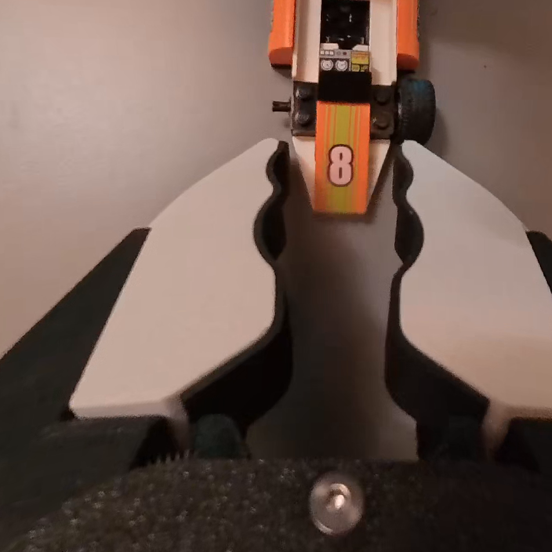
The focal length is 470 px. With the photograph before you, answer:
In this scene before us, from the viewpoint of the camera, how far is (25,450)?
0.067m

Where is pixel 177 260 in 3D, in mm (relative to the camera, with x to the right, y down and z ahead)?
(-17, -4, 89)

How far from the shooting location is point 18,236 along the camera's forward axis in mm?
154

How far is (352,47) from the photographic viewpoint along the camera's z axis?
5.38 inches

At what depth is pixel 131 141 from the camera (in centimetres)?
15.1

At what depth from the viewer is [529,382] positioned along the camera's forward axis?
2.57 inches

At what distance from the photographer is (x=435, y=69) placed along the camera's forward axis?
14.5cm

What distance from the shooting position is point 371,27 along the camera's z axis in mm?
135

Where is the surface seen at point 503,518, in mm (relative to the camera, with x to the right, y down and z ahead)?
(24, 24, 51)

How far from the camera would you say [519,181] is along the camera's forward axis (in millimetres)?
145

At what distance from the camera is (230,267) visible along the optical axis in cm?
8.7

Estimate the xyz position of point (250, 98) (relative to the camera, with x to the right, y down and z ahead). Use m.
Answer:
(-0.008, -0.060, 0.148)
